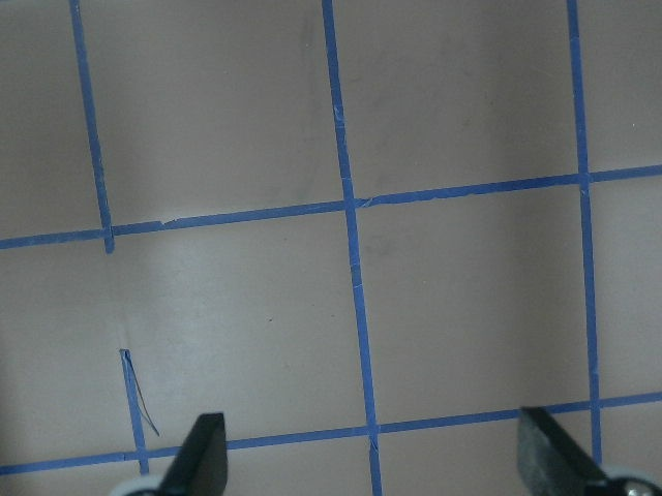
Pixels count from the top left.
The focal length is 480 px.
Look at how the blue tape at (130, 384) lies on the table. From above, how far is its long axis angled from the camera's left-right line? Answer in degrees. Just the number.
84
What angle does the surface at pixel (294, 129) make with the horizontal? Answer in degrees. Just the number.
0
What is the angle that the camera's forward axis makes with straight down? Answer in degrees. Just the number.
6
